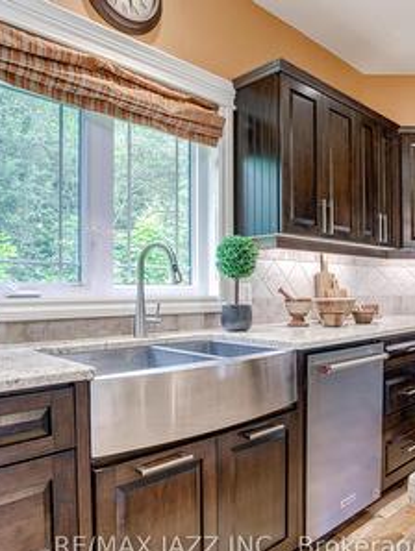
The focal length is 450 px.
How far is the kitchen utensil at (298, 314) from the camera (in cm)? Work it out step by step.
Edges: (299, 297), (299, 327)
Actual size ≈ 15.5 cm
Size in the image = 327 - 297 = 30 px
Distance = focal length × actual size / size in the image = 450 × 15.5 / 30 = 232.5 cm
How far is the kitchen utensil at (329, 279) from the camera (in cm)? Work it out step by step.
Edges: (322, 253), (322, 298)
Actual size ≈ 28.3 cm
Size in the image = 298 - 253 = 45 px
Distance = focal length × actual size / size in the image = 450 × 28.3 / 45 = 283.0 cm
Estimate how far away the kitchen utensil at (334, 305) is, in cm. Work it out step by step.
Edges: (314, 304), (355, 304)
Actual size ≈ 22.0 cm
Size in the image = 355 - 314 = 41 px
Distance = focal length × actual size / size in the image = 450 × 22.0 / 41 = 241.5 cm
